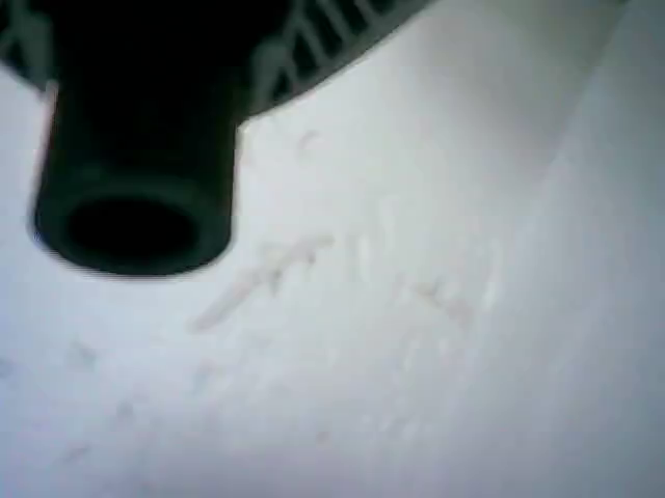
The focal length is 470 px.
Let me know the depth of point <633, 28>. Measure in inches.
7.2in.
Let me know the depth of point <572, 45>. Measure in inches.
7.2in.
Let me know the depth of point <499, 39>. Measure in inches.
7.1in.
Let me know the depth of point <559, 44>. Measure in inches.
7.2in.
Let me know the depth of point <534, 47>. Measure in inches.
7.2in.
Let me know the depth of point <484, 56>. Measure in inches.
7.2in.
